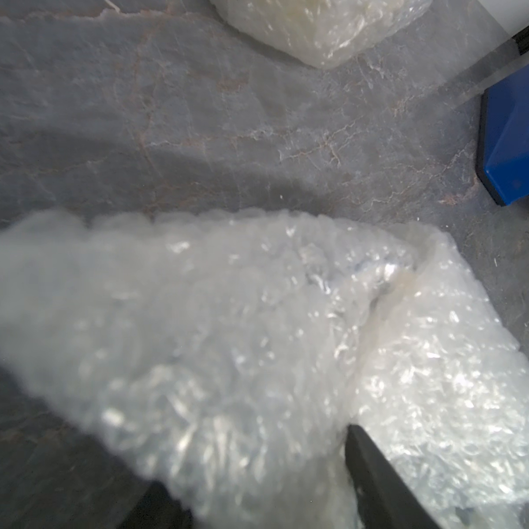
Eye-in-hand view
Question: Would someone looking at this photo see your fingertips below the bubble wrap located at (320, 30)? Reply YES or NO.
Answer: YES

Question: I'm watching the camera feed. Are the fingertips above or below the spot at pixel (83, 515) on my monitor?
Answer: above

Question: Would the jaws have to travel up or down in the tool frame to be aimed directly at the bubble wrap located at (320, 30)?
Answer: up

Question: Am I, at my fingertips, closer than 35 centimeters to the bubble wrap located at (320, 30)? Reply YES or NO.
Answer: YES

